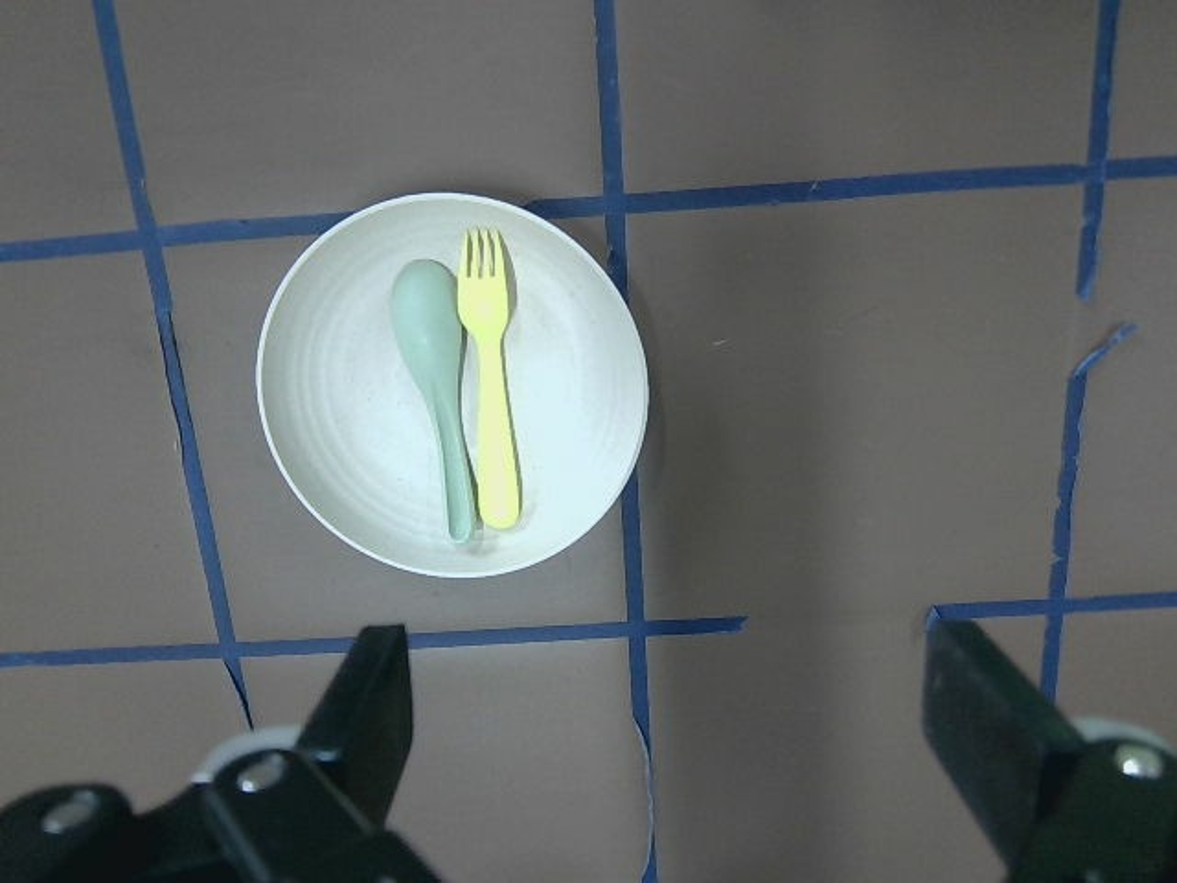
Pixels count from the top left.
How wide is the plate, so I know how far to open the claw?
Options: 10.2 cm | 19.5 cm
19.5 cm
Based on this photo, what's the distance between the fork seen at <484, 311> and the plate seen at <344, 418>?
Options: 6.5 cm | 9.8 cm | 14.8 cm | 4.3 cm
9.8 cm
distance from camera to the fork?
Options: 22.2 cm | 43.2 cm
43.2 cm
